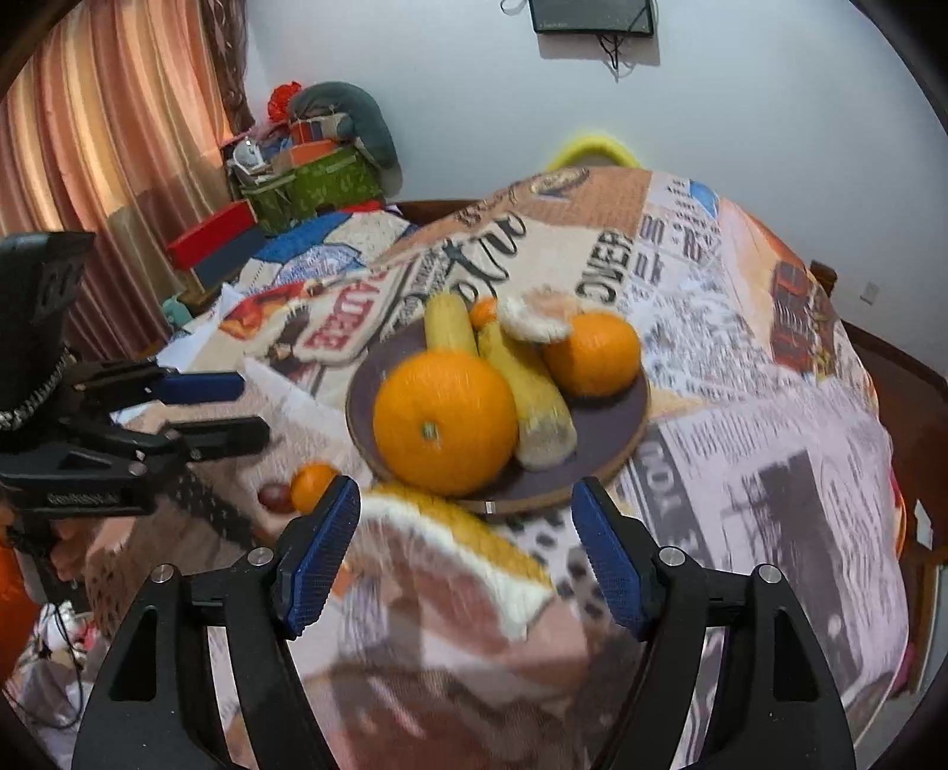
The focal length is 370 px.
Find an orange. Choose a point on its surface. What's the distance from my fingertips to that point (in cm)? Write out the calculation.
Where the fingertips would meet: at (466, 494), depth: about 12.9 cm
Orange: at (445, 431), depth: about 14.5 cm
Forward = object depth - fingertip depth = 14.5 - 12.9 = 1.6 cm
Right of the fingertips: about -0.8 cm
Down from the fingertips: about -2.1 cm
Straight-line distance = sqrt(forward^2 + right^2 + down^2) = sqrt(1.6^2 + (-0.8)^2 + (-2.1)^2) = 2.8 cm
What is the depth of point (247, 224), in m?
0.885
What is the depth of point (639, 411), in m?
0.193
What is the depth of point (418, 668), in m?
0.127
